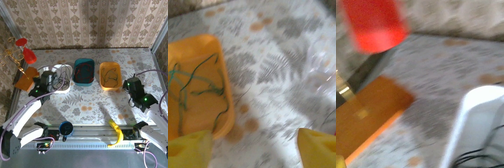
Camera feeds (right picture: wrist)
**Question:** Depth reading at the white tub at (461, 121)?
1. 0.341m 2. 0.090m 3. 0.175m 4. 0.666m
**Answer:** 1

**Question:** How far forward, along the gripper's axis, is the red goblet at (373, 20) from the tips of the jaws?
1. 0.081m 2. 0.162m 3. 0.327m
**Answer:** 2

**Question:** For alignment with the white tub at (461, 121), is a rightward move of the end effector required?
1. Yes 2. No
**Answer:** 1

